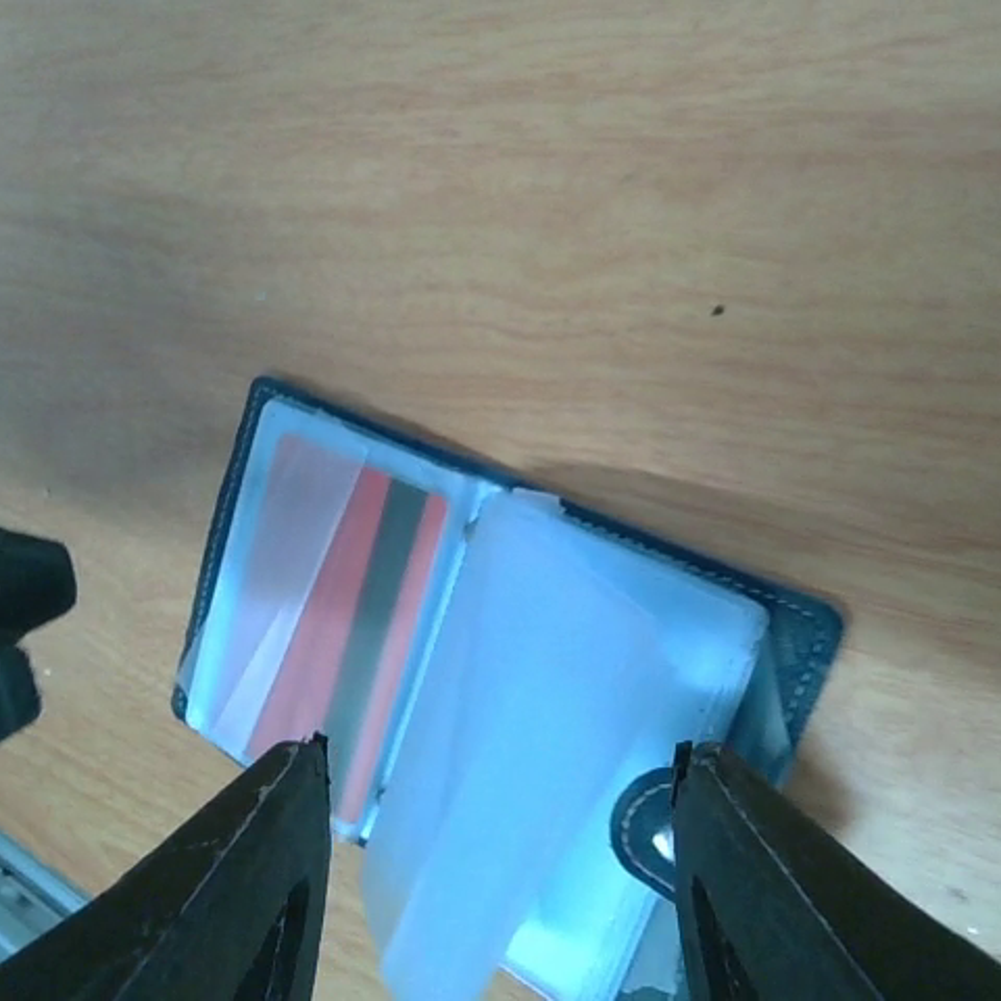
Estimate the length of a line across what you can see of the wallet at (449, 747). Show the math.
True size ≈ 10.6 cm
Opposite edges: (373, 933), (554, 495)
Size in the image = sqrt((554 - 373)^2 + (933 - 495)^2) = 474 px
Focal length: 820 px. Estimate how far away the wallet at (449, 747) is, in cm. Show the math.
Distance from the camera = focal length * true size / size in the image = 820 * 10.6 / 474 = 18.3 cm
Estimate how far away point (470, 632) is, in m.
0.18
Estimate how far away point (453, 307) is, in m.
0.20
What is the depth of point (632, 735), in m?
0.16
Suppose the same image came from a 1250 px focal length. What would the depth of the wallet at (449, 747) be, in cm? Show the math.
Distance from the camera = focal length * true size / size in the image = 1250 * 10.6 / 474 = 28.0 cm
